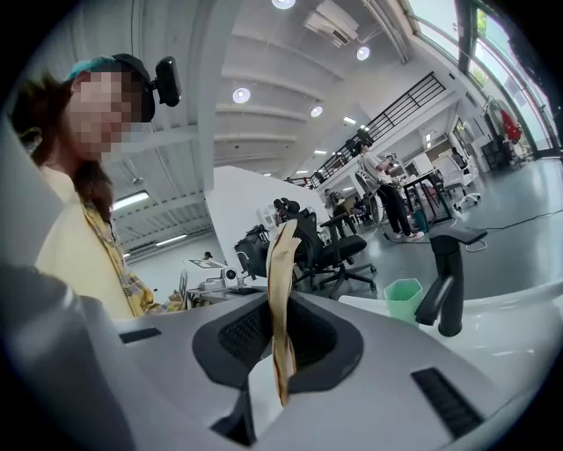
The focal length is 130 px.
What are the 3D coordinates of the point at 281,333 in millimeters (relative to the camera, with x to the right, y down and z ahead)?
(-1, 80, 84)

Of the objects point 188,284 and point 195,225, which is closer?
point 188,284

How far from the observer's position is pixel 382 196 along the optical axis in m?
1.65

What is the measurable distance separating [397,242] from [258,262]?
230.8 cm

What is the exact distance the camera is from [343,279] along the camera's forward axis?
1.25 m

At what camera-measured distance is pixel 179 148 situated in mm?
1558

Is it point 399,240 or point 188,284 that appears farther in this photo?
point 399,240

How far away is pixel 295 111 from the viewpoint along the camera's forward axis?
16.624ft

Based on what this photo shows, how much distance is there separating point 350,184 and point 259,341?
24.702 feet

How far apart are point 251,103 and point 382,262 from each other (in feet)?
20.84

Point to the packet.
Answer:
(279,291)

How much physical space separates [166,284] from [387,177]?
22.347 ft

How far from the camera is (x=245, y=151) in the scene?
6.20 metres

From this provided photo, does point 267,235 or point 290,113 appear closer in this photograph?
point 267,235

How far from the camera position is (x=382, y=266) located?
1316mm

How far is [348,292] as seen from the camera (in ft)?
3.91

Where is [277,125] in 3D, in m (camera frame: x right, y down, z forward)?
(-0.269, -4.933, 5.609)

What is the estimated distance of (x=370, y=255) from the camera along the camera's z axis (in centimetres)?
177.5
